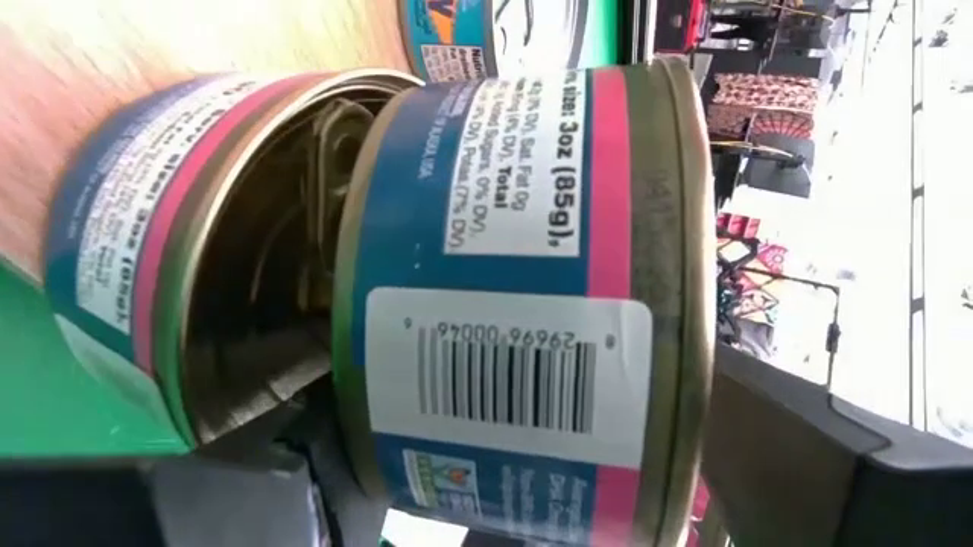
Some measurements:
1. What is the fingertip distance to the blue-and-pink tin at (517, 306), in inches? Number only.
2
